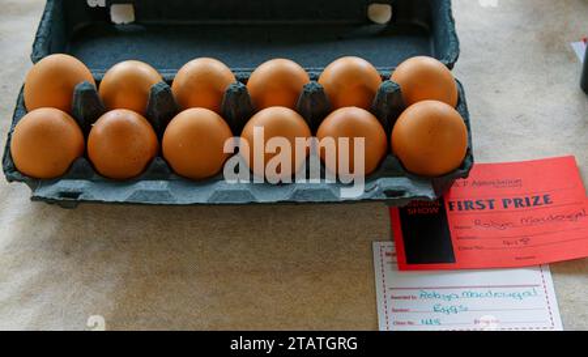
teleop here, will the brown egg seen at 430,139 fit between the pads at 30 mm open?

No.

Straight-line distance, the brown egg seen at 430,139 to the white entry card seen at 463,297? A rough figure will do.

98 mm.

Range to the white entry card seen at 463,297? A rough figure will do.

617 mm.

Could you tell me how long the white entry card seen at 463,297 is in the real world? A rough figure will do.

107 mm.

